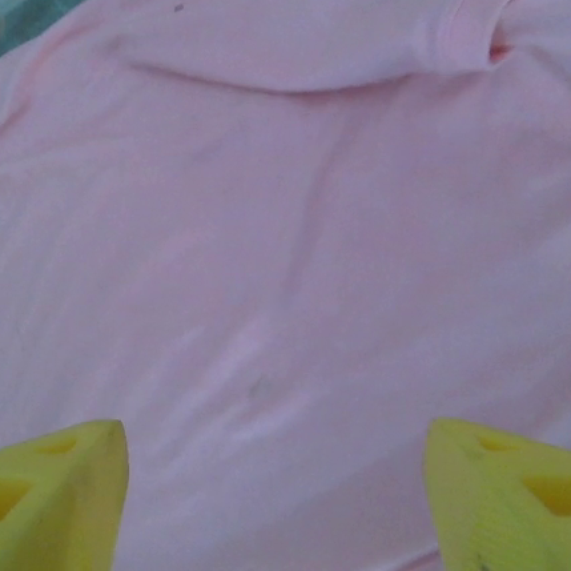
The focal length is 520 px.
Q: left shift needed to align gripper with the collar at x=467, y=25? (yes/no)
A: No
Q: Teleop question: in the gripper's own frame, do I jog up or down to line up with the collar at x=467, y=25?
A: Up
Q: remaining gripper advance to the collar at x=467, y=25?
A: 21.3 centimetres
